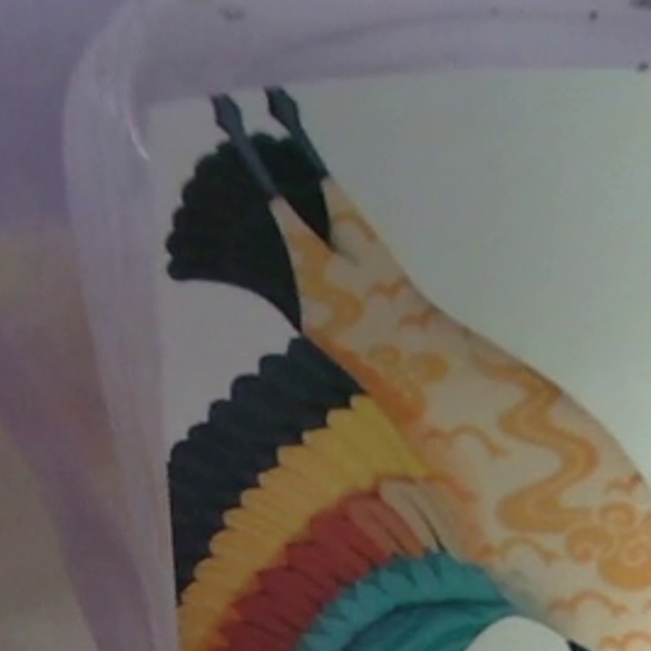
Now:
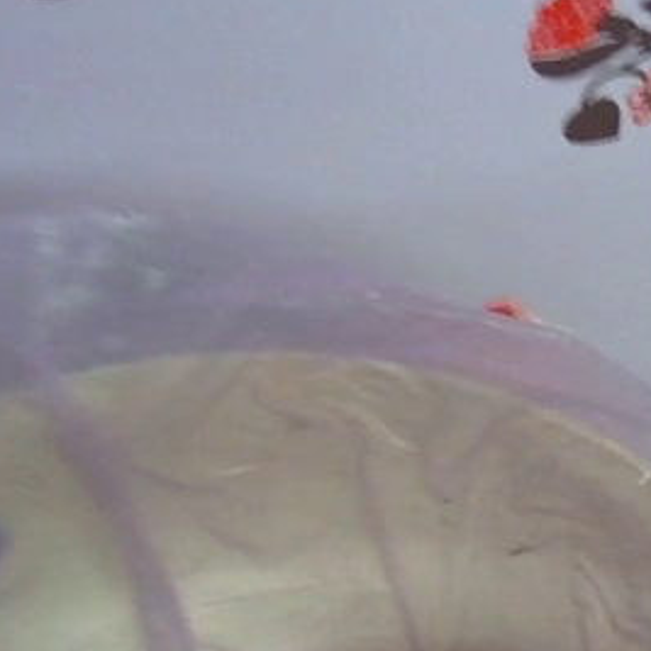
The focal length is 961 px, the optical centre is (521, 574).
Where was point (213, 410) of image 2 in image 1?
hidden
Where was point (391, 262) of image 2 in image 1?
hidden
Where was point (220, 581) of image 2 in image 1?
hidden
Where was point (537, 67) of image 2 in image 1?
out of view
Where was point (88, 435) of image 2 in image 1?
out of view
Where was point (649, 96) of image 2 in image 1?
out of view
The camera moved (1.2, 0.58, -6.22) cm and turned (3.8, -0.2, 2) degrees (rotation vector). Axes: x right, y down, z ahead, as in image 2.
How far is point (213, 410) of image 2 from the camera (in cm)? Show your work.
Match in image 1: hidden, so can't triangulate
Depth by eye ~ 23.4 cm
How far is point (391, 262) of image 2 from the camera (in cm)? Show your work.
Match in image 1: hidden, so can't triangulate
Depth by eye ~ 37.8 cm
